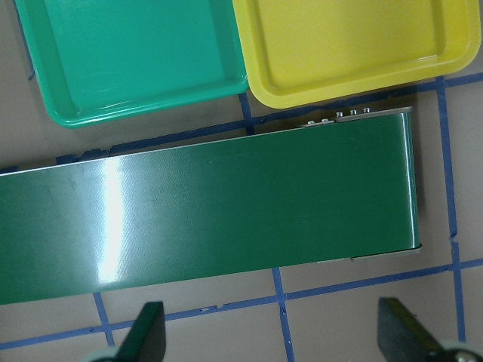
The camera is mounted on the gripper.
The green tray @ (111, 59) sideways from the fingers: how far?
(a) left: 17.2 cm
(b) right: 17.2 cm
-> a
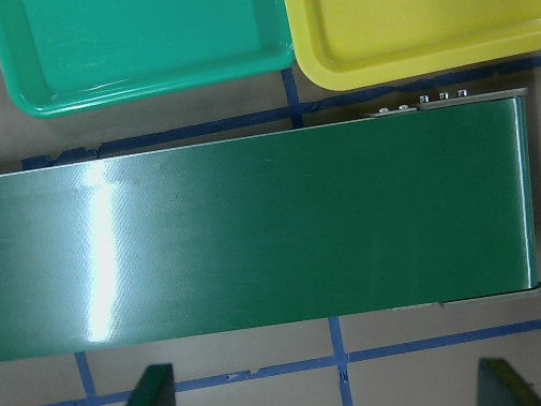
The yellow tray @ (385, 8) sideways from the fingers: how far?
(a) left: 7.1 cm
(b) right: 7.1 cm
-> b
